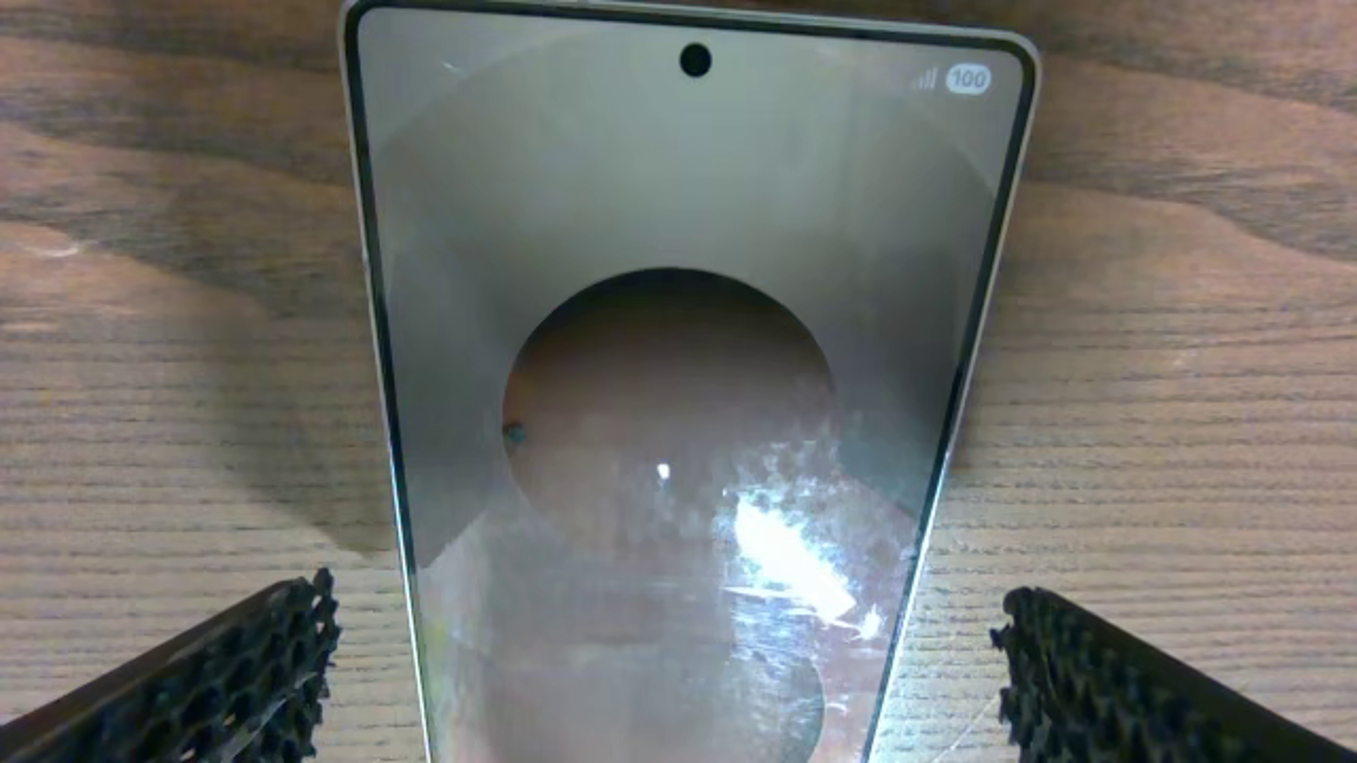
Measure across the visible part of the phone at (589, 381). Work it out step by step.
Actual size: about 8.2 cm
Endpoints: (382, 381), (965, 381)
Size in pixels = 965 - 382 = 583 px
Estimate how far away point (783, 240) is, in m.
0.089
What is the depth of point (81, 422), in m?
0.098
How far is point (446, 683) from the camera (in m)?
0.118
